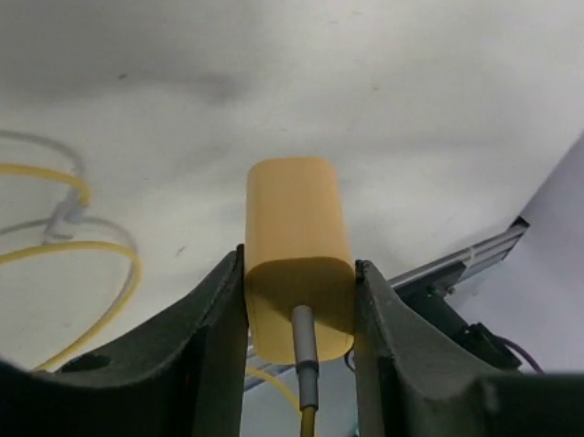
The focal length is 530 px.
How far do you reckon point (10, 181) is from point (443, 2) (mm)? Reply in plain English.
The 3D distance between point (10, 181) and point (443, 2) comes to 205 mm.
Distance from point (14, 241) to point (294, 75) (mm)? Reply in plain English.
The real-world distance between point (294, 75) and point (14, 241) is approximately 125 mm.
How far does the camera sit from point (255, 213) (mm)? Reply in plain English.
The camera's distance to point (255, 213) comes out to 140 mm.
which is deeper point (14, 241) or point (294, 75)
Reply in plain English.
Of the two, point (14, 241) and point (294, 75), the farther is point (294, 75).
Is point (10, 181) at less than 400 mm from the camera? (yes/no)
yes
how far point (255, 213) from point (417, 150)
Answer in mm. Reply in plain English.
The 3D distance between point (255, 213) and point (417, 150) comes to 234 mm.
